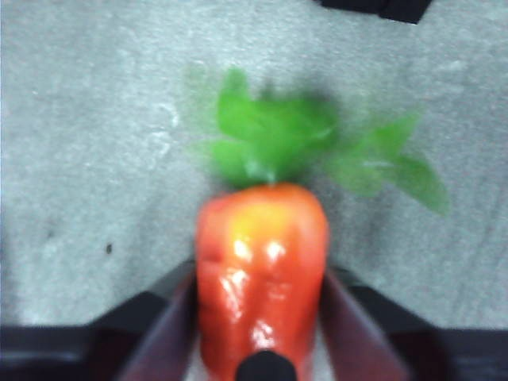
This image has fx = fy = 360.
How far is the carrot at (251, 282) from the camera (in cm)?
10.5
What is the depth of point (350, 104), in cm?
14.5
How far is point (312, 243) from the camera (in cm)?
10.3
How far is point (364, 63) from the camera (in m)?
0.148
